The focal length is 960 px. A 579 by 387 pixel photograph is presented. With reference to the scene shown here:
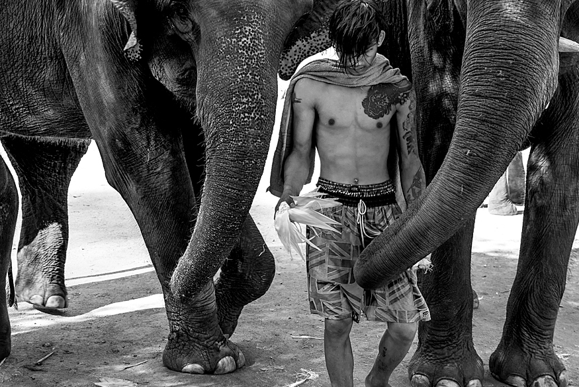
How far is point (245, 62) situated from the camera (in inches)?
156

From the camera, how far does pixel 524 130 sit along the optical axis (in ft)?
13.1

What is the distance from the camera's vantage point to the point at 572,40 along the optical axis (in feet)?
15.2

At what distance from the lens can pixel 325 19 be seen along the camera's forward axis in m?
4.62

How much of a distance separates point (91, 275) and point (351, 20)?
4470 mm

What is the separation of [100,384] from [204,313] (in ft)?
2.07

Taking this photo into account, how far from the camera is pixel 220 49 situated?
13.0 ft

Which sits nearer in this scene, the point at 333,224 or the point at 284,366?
the point at 333,224

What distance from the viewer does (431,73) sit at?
500 centimetres

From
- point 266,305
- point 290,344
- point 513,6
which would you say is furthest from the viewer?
point 266,305

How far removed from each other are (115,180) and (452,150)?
1947mm

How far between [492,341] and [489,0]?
264 centimetres

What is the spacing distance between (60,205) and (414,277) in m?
3.53

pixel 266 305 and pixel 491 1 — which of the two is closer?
pixel 491 1

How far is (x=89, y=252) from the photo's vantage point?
8.59 m

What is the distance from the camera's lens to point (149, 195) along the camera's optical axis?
4.92 meters

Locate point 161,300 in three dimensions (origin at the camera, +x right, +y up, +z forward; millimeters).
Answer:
(-918, -762, 6860)

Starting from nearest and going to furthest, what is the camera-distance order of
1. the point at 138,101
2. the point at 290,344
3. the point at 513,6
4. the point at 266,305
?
the point at 513,6 < the point at 138,101 < the point at 290,344 < the point at 266,305

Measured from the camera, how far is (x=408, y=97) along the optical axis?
13.8 ft

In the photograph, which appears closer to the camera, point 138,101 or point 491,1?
point 491,1

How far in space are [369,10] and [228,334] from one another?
2278mm

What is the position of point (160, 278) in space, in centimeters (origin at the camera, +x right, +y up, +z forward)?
(-70, -46, 518)

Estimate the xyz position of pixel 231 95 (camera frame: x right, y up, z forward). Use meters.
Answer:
(-0.24, 0.40, 3.93)
